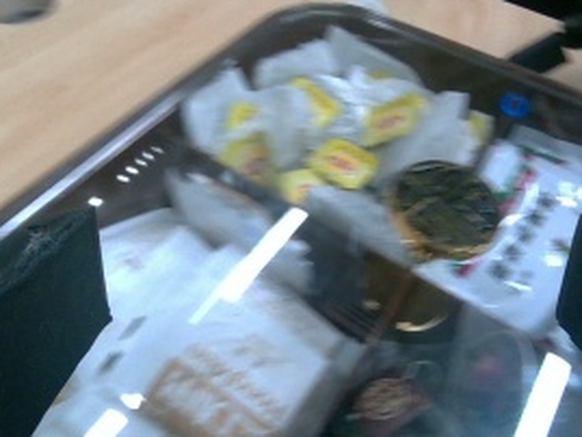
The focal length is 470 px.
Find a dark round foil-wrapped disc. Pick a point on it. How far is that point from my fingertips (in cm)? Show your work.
Where the fingertips would meet: at (327, 243), depth ≈ 11.4 cm
Dark round foil-wrapped disc: at (446, 206), depth ≈ 13.3 cm
Ahead = object depth − fingertip depth = 13.3 − 11.4 = 1.9 cm
Right of the fingertips ≈ 3.5 cm
Down from the fingertips ≈ -0.9 cm
Total distance = √(ahead² + right² + down²) = √(1.9² + 3.5² + (-0.9)²) = 4.1 cm
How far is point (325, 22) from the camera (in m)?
0.254
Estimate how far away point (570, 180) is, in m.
0.215
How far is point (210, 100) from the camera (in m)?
0.211
